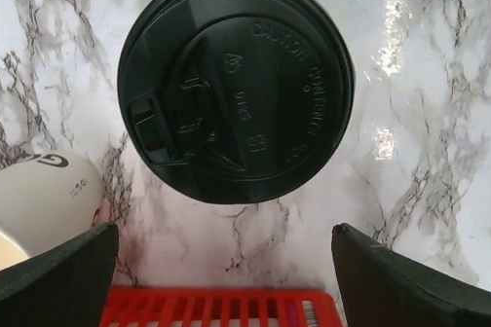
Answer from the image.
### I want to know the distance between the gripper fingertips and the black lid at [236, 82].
5.7 centimetres.

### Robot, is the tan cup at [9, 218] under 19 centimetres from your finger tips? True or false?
True.

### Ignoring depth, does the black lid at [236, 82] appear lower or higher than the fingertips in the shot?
Higher.

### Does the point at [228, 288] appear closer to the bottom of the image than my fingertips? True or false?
True.

